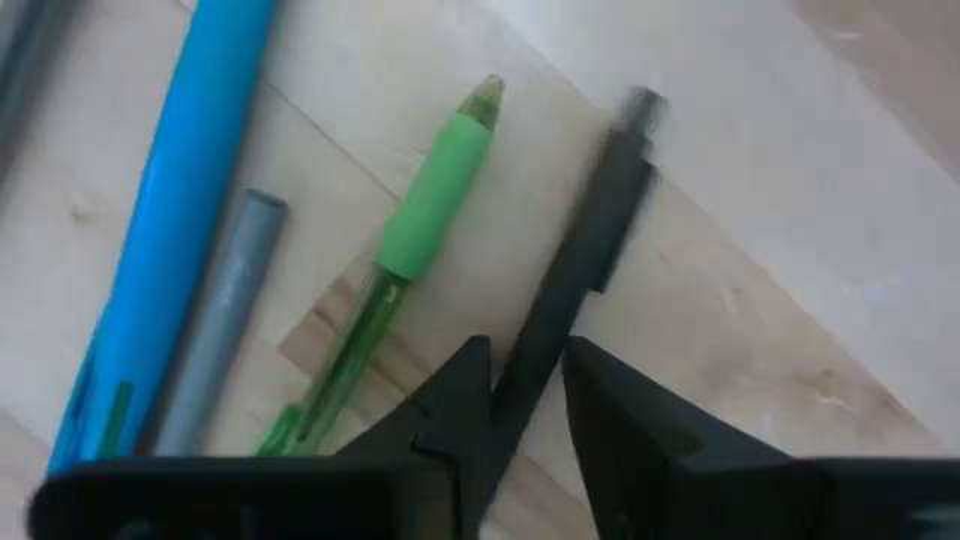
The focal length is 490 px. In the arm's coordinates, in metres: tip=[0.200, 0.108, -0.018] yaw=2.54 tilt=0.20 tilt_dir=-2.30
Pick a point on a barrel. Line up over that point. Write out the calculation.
Barrel: at (528, 360)
Going straight down, the gripper lands at: (530, 356)
Gap right in the image: about -0.001 m
Gap up in the image: about 0.001 m
Image right, in the arm's axes = (cos(yaw), sin(yaw)) = (cos(2.54), sin(2.54)) = (-0.824, 0.566)
Image up, in the arm's axes = (-sin(yaw), cos(yaw)) = (-0.566, -0.824)
Move = gap right * image right + gap up * image up = -0.001 * (-0.824, 0.566) + 0.001 * (-0.566, -0.824) = (0.000, -0.001) m
New position = tip + move = (0.200, 0.108) + (0.000, -0.001) = (0.200, 0.107) m
Length of the move = sqrt(0.000^2 + (-0.001)^2) = 0.001 m
Already lined up (within 0.02 m)? 0.001 < 0.02, so yes
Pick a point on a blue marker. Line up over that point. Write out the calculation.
Blue marker: at (180, 195)
Going straight down, the gripper lands at: (530, 356)
Gap right in the image: about -0.070 m
Gap up in the image: about 0.036 m
Image right, in the arm's axes = (cos(yaw), sin(yaw)) = (cos(2.54), sin(2.54)) = (-0.824, 0.566)
Image up, in the arm's axes = (-sin(yaw), cos(yaw)) = (-0.566, -0.824)
Move = gap right * image right + gap up * image up = -0.070 * (-0.824, 0.566) + 0.036 * (-0.566, -0.824) = (0.037, -0.069) m
New position = tip + move = (0.200, 0.108) + (0.037, -0.069) = (0.237, 0.039) m
Length of the move = sqrt(0.037^2 + (-0.069)^2) = 0.078 m
Already lined up (within 0.02 m)? 0.078 >= 0.02, so no
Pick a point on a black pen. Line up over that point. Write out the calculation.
Black pen: at (593, 225)
Going straight down, the gripper lands at: (530, 356)
Gap right in the image: about 0.013 m
Gap up in the image: about 0.030 m
Image right, in the arm's axes = (cos(yaw), sin(yaw)) = (cos(2.54), sin(2.54)) = (-0.824, 0.566)
Image up, in the arm's axes = (-sin(yaw), cos(yaw)) = (-0.566, -0.824)
Move = gap right * image right + gap up * image up = 0.013 * (-0.824, 0.566) + 0.030 * (-0.566, -0.824) = (-0.028, -0.017) m
New position = tip + move = (0.200, 0.108) + (-0.028, -0.017) = (0.172, 0.091) m
Length of the move = sqrt((-0.028)^2 + (-0.017)^2) = 0.033 m
Already lined up (within 0.02 m)? 0.033 >= 0.02, so no
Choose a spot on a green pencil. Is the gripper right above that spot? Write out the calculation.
Green pencil: at (405, 239)
Going straight down, the gripper lands at: (530, 356)
Gap right in the image: about -0.027 m
Gap up in the image: about 0.027 m
Image right, in the arm's axes = (cos(yaw), sin(yaw)) = (cos(2.54), sin(2.54)) = (-0.824, 0.566)
Image up, in the arm's axes = (-sin(yaw), cos(yaw)) = (-0.566, -0.824)
Move = gap right * image right + gap up * image up = -0.027 * (-0.824, 0.566) + 0.027 * (-0.566, -0.824) = (0.007, -0.038) m
New position = tip + move = (0.200, 0.108) + (0.007, -0.038) = (0.207, 0.070) m
Length of the move = sqrt(0.007^2 + (-0.038)^2) = 0.039 m
Lined up (within 0.02 m)? 0.039 >= 0.02, so no
